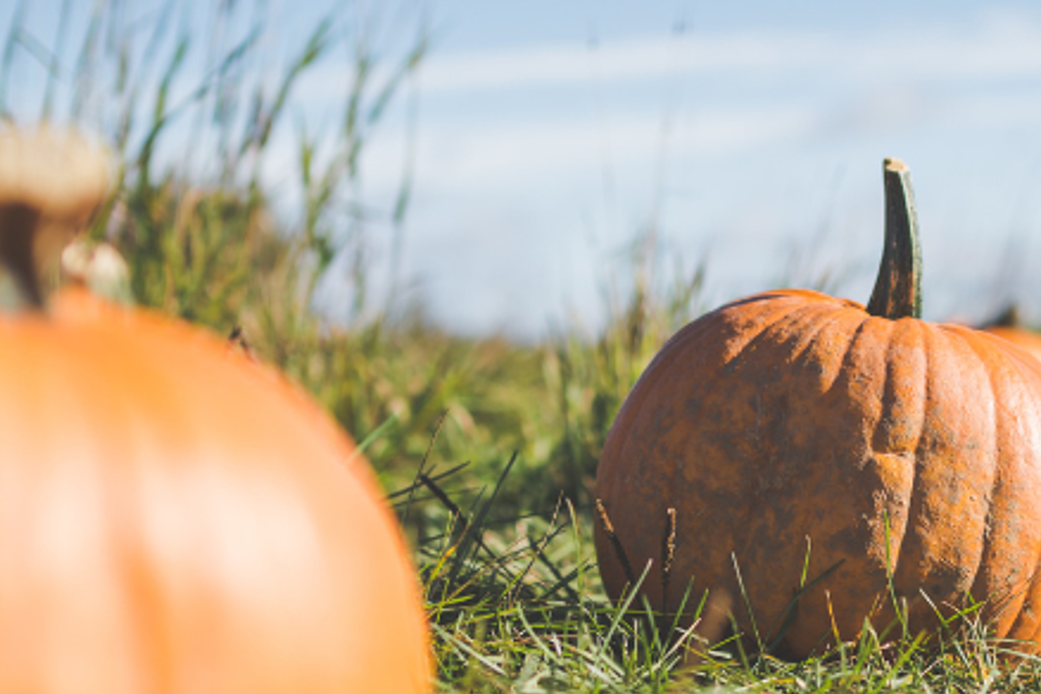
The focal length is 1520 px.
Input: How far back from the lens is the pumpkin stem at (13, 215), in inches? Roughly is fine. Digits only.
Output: 20
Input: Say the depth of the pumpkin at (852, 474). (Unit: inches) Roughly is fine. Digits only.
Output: 33
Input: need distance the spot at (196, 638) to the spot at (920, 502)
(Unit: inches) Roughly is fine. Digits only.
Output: 18
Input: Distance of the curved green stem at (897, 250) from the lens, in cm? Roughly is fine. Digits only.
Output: 94
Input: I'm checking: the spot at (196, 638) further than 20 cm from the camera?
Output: yes
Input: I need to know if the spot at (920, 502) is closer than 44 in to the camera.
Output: yes
